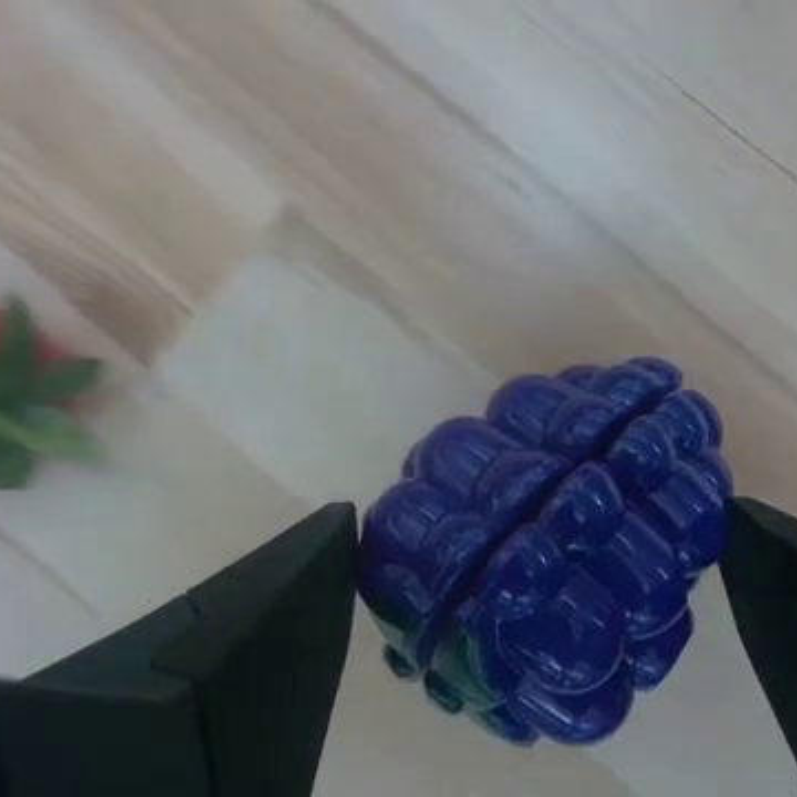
**Is the small purple-blue toy berry more than 2.3 centimeters in width? Yes or no?**
Yes.

